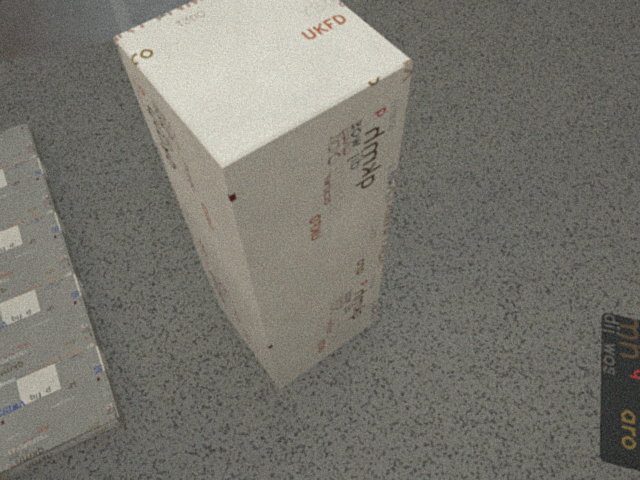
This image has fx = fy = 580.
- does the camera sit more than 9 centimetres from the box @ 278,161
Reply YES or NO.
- YES.
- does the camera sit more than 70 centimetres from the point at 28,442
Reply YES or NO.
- NO.
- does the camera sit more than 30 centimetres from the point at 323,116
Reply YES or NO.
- NO.
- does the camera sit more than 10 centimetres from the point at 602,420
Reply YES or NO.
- YES.
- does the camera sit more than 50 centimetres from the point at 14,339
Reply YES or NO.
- NO.
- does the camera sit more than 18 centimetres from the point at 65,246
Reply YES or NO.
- YES.
